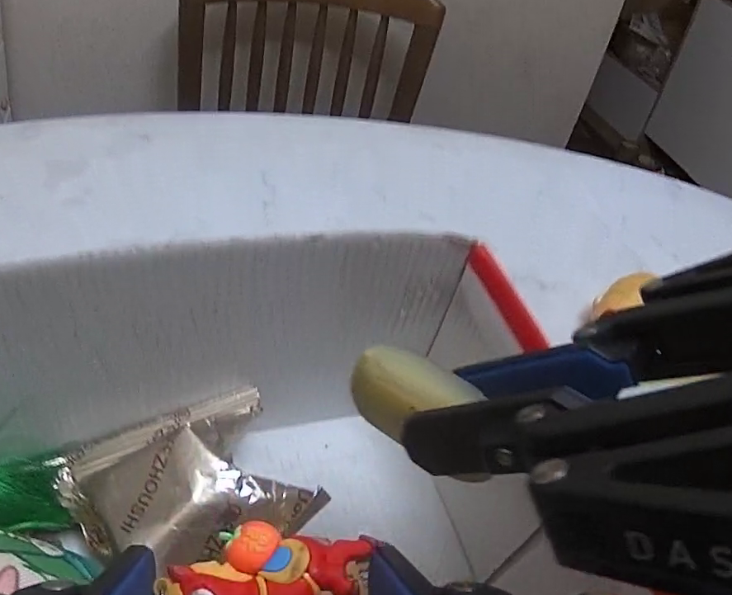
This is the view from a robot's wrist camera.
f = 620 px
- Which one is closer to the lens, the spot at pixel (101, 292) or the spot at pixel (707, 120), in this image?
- The spot at pixel (101, 292).
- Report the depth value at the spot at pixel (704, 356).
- 14.1 cm.
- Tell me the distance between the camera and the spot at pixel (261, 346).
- 23.5 cm.
